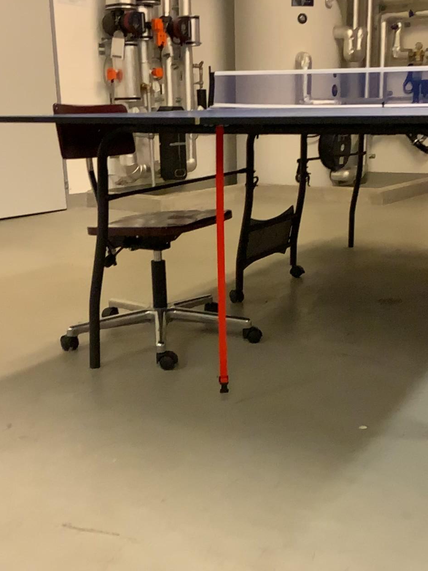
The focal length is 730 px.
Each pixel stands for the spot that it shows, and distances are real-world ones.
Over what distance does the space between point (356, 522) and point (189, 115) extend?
97 cm

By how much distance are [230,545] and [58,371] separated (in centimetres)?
105

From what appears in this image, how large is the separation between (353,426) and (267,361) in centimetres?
51

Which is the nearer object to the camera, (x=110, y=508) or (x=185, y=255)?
(x=110, y=508)

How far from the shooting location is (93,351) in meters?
2.28

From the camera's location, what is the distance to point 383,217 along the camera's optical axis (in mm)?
4701

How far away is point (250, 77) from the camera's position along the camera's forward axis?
3027 mm

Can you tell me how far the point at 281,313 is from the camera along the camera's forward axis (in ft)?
9.08

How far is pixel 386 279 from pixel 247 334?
995 millimetres

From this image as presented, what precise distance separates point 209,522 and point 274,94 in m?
1.98

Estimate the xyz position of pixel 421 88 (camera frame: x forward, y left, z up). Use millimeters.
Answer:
(2660, -763, 727)

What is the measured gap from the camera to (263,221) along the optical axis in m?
3.13

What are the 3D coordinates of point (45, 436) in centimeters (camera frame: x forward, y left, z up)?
(177, 41, -37)

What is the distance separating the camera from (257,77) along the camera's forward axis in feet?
9.95

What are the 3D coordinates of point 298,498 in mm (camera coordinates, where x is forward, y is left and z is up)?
(1463, -172, -434)

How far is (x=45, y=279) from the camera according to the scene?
11.2ft

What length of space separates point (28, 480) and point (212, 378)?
0.68 metres

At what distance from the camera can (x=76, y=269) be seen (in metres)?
3.61

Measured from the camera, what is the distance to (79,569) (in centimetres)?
125
